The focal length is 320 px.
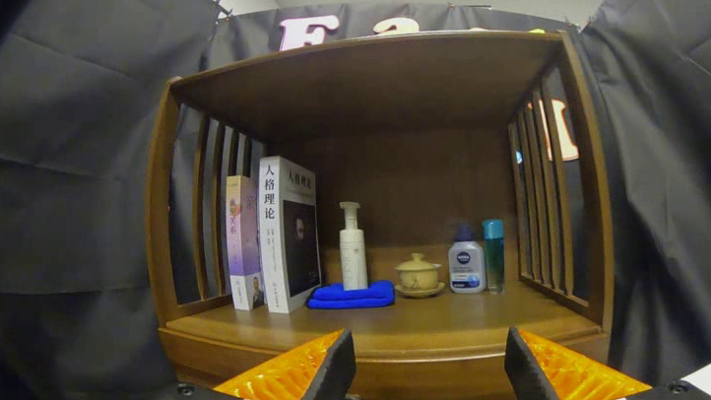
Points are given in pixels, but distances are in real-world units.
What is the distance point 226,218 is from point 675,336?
115.5 cm

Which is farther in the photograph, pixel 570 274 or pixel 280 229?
pixel 280 229

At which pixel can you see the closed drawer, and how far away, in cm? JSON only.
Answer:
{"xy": [428, 390], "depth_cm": 24.7}

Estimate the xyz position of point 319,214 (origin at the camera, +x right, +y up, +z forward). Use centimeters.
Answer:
(-7.8, -3.4, 68.6)

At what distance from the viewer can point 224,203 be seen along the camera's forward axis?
1.742 feet

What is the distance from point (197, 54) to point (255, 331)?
132.7cm

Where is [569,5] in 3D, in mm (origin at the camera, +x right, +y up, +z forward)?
(1658, 1975, 1808)

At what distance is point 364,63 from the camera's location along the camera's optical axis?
0.386m

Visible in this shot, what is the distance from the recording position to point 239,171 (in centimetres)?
61.2

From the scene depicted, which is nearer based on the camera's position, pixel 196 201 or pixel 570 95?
pixel 570 95

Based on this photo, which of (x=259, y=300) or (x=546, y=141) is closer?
(x=546, y=141)

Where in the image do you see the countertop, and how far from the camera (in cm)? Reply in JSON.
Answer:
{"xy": [428, 321], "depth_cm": 37.0}

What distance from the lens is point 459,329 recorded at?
0.325 meters

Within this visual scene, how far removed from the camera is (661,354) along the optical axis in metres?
0.502

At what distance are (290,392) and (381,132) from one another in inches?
24.68

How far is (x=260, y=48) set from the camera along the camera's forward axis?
1.329 m

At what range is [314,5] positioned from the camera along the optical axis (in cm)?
145.6

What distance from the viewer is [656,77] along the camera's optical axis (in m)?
0.672

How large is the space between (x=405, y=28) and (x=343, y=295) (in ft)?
5.054
